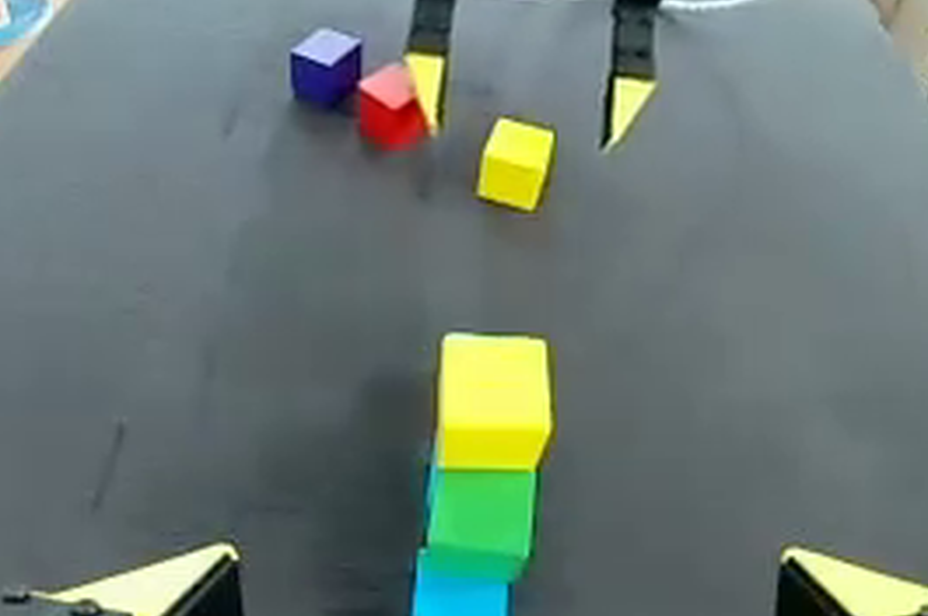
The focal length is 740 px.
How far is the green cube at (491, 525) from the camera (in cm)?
21.6
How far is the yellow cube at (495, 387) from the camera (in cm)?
21.6
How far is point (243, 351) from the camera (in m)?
0.306
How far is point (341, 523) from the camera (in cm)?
26.6
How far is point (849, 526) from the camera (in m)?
0.291
